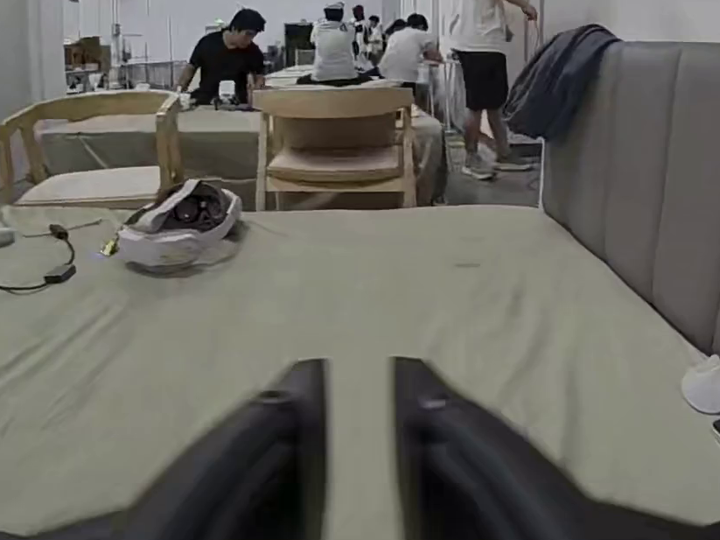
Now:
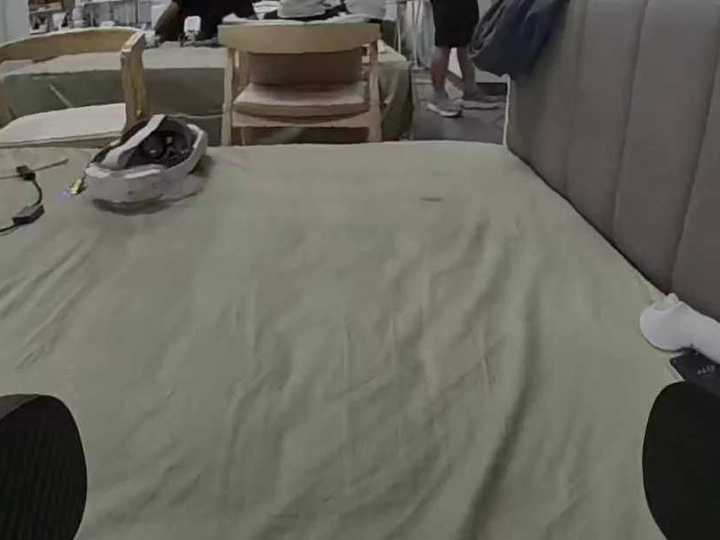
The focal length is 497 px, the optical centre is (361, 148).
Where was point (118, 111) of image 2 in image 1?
[153, 173]
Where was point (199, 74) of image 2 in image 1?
[233, 138]
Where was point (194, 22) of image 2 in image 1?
[229, 86]
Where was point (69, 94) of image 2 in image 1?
[104, 154]
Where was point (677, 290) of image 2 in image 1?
[719, 350]
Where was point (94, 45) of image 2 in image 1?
[129, 106]
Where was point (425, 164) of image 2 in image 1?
[461, 229]
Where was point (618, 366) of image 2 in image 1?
[660, 430]
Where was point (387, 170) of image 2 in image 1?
[423, 235]
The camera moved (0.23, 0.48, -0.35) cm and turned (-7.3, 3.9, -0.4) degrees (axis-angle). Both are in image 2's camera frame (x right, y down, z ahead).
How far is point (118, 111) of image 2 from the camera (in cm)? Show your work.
Same point in image 1: (153, 173)
Lens distortion: too large to triangulate
Depth: about 151.6 cm
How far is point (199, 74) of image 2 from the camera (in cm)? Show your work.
Same point in image 1: (233, 138)
Lens distortion: small
With the camera's turn undone = (233, 138) rotated by (7.3, -3.9, 0.4) degrees = (195, 72)
Parallax in x = 195 - 199 = -4 px, too small to triangulate
Depth: about 203.1 cm
